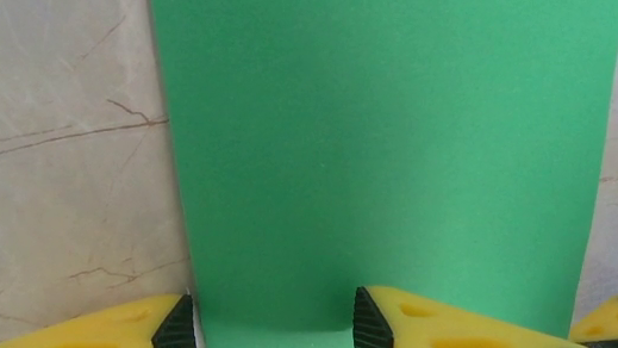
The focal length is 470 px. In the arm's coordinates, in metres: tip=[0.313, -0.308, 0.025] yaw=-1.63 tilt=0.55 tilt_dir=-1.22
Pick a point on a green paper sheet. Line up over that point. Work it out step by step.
Green paper sheet: at (387, 35)
Going straight down, the gripper lands at: (258, 295)
Error right in the image ~ 0.029 m
Error up in the image ~ 0.053 m
Image right, in the arm's axes = (cos(yaw), sin(yaw)) = (cos(-1.63), sin(-1.63)) = (-0.059, -0.998)
Image up, in the arm's axes = (-sin(yaw), cos(yaw)) = (0.998, -0.059)
Move = error right * image right + error up * image up = 0.029 * (-0.059, -0.998) + 0.053 * (0.998, -0.059) = (0.051, -0.032) m
Target = tip + move = (0.313, -0.308) + (0.051, -0.032) = (0.364, -0.340) m
Length of the move = sqrt(0.051**2 + (-0.032)**2) = 0.060 m
Lined up already (within 0.02 m)? 0.060 >= 0.02, so no
